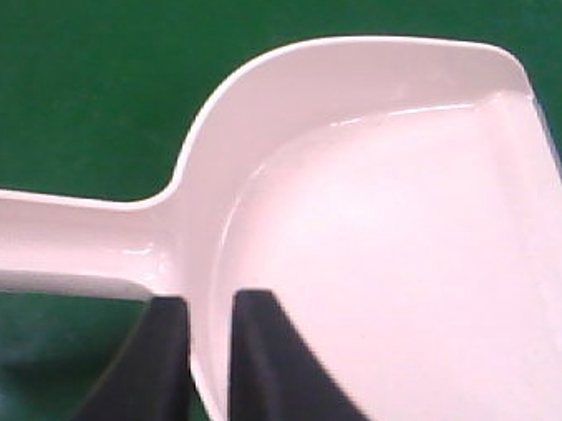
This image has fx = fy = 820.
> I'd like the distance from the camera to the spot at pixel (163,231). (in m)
0.256 meters
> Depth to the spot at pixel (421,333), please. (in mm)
312 millimeters
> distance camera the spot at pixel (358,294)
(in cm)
32.0 centimeters
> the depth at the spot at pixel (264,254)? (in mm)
326 millimeters
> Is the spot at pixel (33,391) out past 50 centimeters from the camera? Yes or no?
no
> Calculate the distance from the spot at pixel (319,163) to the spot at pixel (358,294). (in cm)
6.1 centimeters
